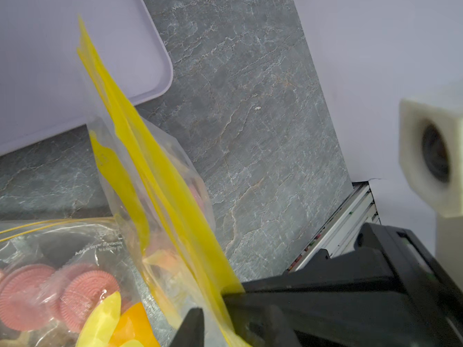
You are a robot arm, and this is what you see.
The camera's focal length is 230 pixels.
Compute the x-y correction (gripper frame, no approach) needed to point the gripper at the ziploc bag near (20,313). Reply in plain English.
Go 155 millimeters left and 67 millimeters down.

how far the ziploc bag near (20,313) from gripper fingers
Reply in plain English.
177 millimeters, roughly.

